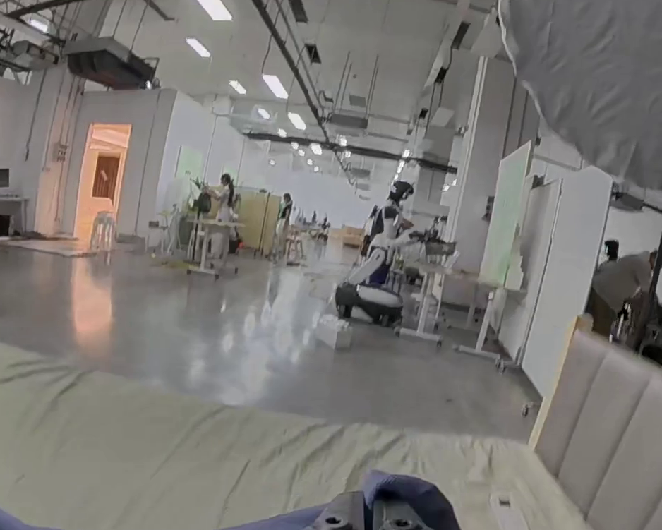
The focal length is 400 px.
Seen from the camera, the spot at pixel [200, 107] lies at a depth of 727.5 centimeters.
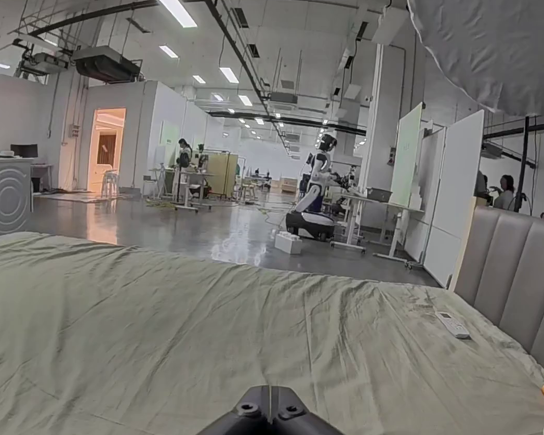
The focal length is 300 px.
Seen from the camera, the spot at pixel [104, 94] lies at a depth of 657.5 centimeters.
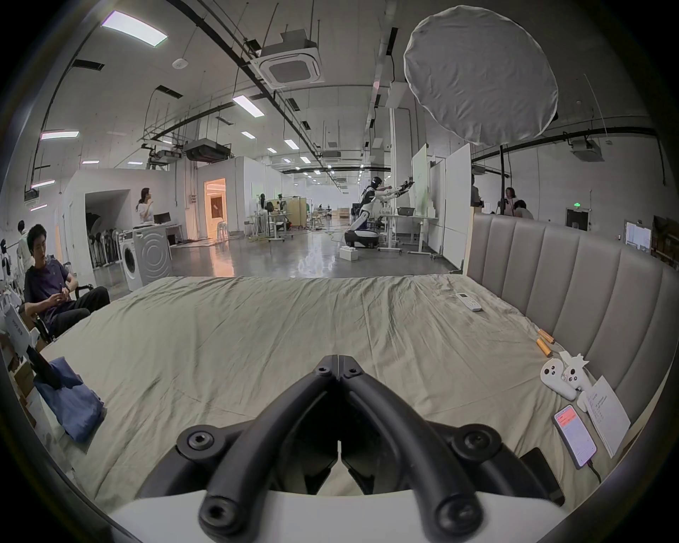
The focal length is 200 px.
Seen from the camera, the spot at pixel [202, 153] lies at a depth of 488.8 centimeters.
